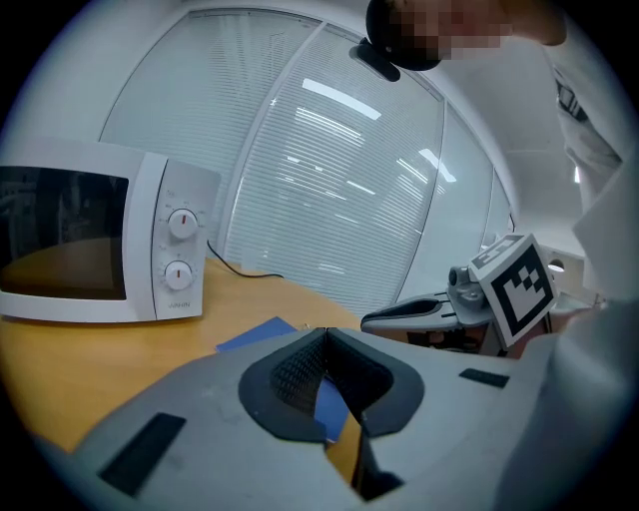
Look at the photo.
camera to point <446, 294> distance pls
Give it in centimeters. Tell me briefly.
Somewhere near 14.9 centimeters.
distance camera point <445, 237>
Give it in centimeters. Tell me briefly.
Roughly 94.6 centimeters.
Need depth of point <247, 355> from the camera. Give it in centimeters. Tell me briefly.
Close to 6.0 centimeters.
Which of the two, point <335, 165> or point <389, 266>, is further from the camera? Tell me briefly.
Point <389, 266> is the more distant one.
